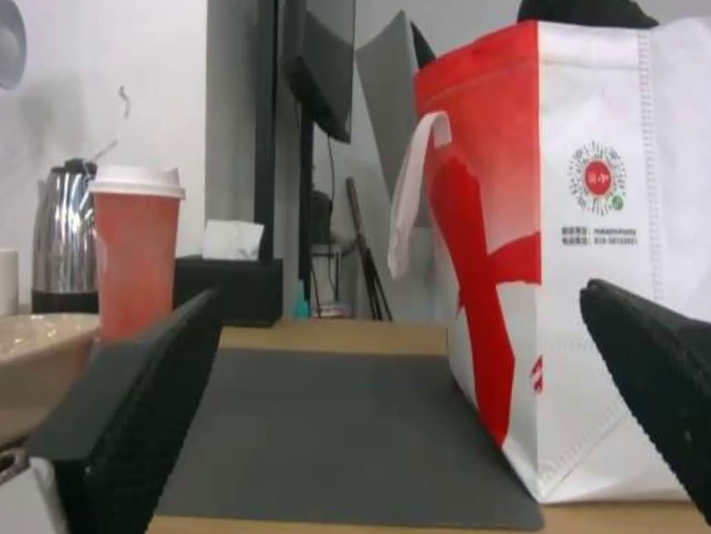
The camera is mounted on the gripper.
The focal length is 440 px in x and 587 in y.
> Find out if point (x=653, y=128) is farther than 200 millimeters from the camera
yes
> Depth reading at point (x=119, y=126)?
Point (x=119, y=126) sits about 970 millimeters away.
> Is point (x=431, y=172) nearer to the point the photo was taken from than point (x=253, y=115)?
yes
> Which is the more faraway one, point (x=668, y=257) or point (x=379, y=43)?
Looks like point (x=379, y=43).
> What's the range from the camera to point (x=402, y=110)?
It's roughly 1892 millimeters from the lens.
> I need the actual distance from point (x=431, y=172) to point (x=668, y=257), not the on-screen one.
It comes to 205 millimeters.
> Point (x=253, y=115) is how far from point (x=653, y=128)?
Straight line: 1025 millimeters.
> how far apart point (x=402, y=110) and point (x=119, y=126)
Around 1202 millimeters, point to point.
